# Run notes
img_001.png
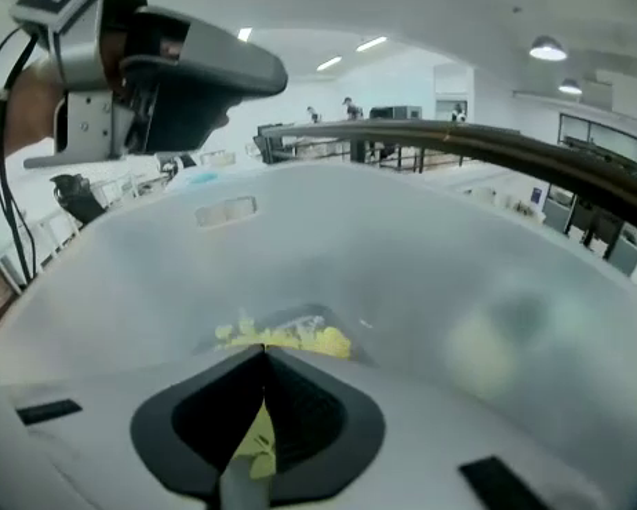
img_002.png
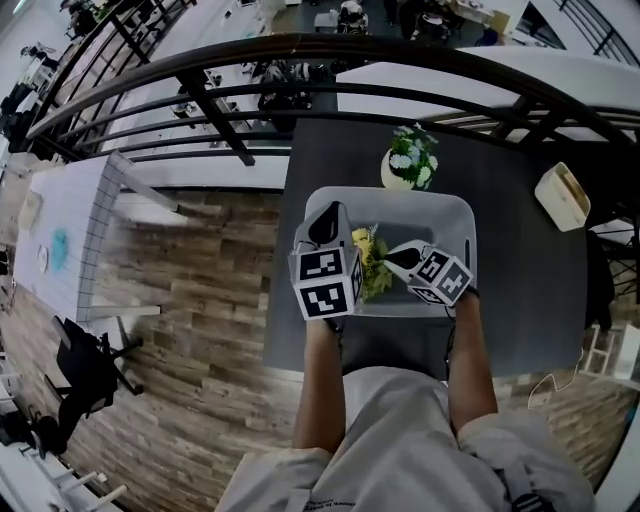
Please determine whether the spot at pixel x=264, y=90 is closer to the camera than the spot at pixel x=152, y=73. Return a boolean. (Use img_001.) false
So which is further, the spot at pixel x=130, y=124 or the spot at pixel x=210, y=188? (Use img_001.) the spot at pixel x=210, y=188
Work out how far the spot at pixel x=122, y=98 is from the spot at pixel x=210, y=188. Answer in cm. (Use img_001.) 12.1 centimetres
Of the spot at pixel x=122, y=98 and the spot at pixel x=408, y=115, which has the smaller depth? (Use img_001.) the spot at pixel x=122, y=98
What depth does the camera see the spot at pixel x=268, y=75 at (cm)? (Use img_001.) 10.3 centimetres
